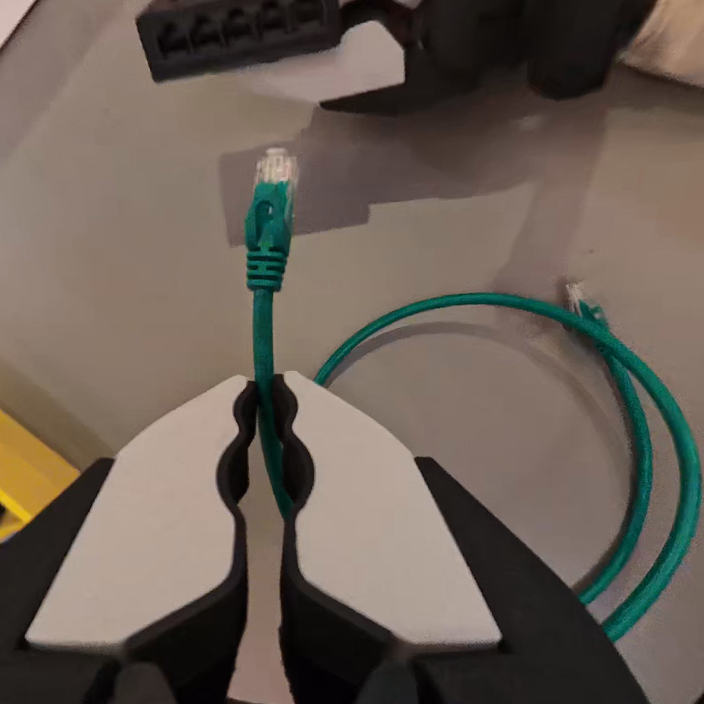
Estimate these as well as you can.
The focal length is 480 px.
the surface at (273, 24) further from lens than the surface at (672, 265) no
Is the separation between the surface at (679, 651) and the camera under 38 cm? yes
From this vantage point, how far off is the surface at (181, 191) (centimetres)? 31.0 cm
